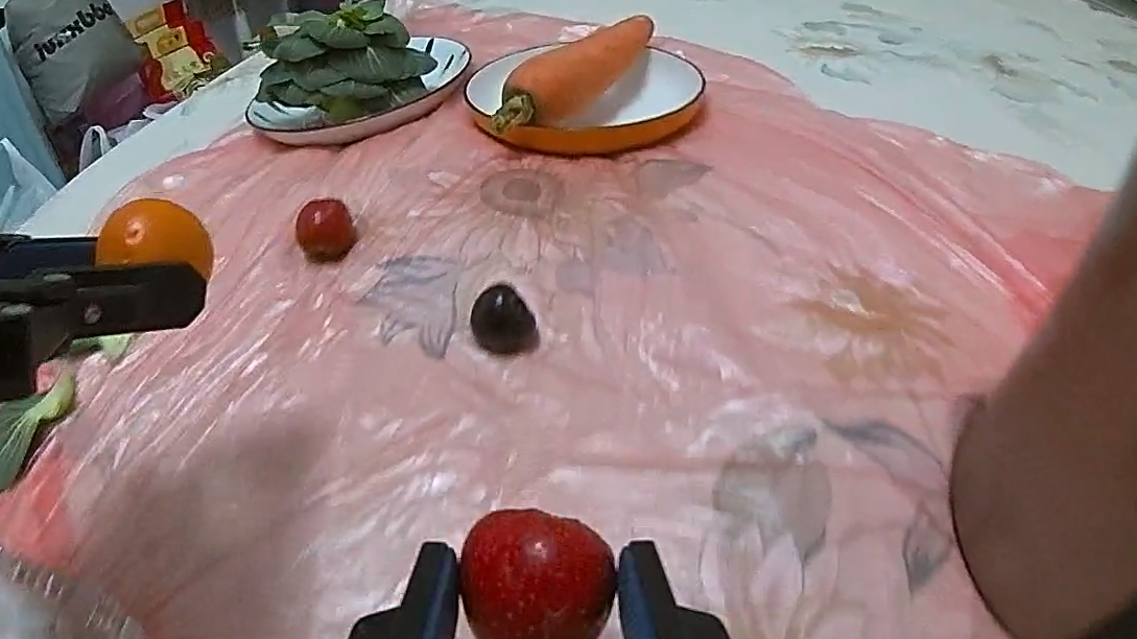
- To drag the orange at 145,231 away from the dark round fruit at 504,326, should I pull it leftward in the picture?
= yes
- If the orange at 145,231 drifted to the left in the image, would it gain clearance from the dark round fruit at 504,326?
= yes
